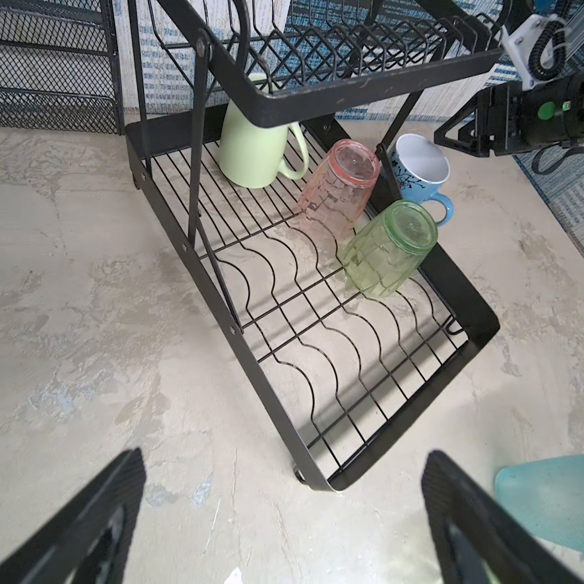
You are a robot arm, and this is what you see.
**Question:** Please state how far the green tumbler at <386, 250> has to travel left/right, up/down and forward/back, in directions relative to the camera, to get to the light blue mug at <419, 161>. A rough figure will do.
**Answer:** 0.08m right / 0.13m up / 0.10m forward

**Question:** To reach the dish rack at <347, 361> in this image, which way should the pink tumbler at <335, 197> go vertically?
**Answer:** Down

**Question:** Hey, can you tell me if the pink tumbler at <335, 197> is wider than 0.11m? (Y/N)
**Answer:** N

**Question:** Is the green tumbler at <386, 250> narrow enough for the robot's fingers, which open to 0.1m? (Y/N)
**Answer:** Y

